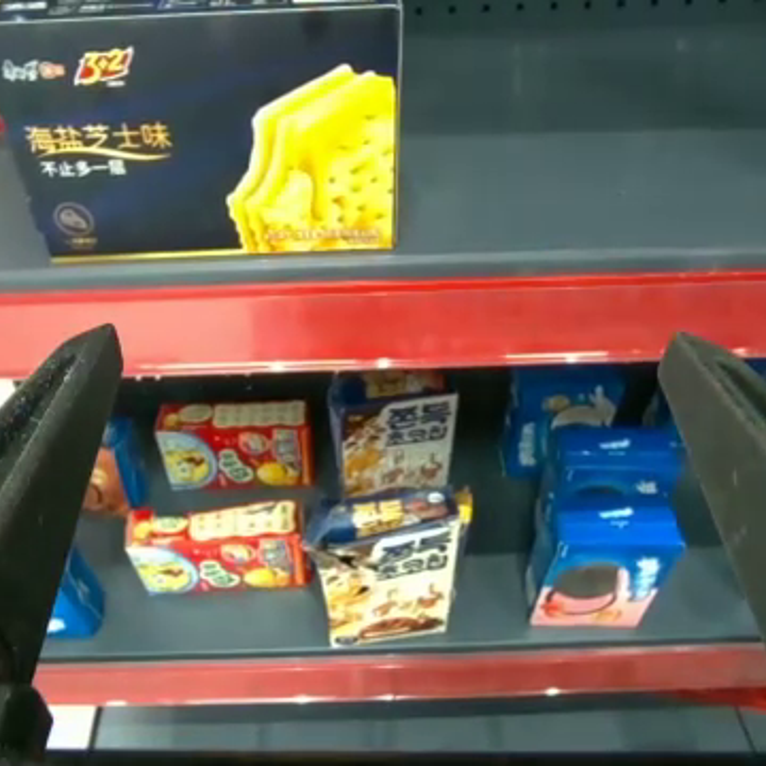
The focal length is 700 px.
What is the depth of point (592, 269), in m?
0.335
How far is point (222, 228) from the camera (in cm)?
33.4
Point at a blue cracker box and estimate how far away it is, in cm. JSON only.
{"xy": [196, 109], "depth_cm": 29.7}
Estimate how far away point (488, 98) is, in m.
0.425
